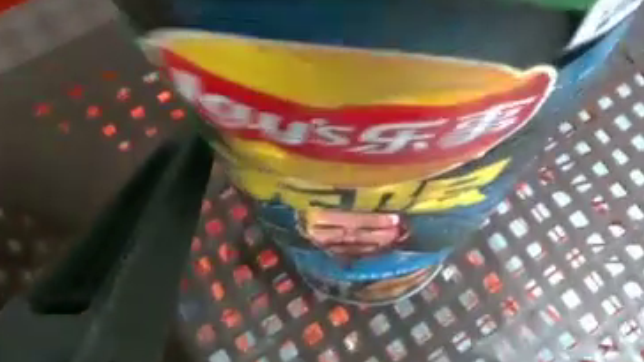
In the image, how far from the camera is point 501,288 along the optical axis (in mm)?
223

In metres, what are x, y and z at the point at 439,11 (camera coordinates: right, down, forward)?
(0.010, -0.014, 0.046)

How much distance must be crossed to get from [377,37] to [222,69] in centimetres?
1.8

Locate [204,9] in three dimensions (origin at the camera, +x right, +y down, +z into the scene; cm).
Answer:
(-1.0, -1.5, 5.2)

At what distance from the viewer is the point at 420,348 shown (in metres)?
0.220

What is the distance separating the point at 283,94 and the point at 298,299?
0.175 metres

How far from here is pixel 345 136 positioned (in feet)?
0.222

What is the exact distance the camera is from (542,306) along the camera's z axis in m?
0.220

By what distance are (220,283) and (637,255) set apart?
0.549ft

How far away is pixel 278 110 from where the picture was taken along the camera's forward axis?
0.065 meters

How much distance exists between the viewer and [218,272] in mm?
232

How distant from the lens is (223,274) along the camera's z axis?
0.232 m

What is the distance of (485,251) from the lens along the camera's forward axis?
0.745ft

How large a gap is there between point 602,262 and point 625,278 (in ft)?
0.035

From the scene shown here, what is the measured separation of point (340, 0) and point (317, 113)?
0.062 ft

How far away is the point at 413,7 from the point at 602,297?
21.1cm

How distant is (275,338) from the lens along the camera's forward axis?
0.737 feet

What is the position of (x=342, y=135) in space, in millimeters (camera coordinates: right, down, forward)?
(3, -5, 67)
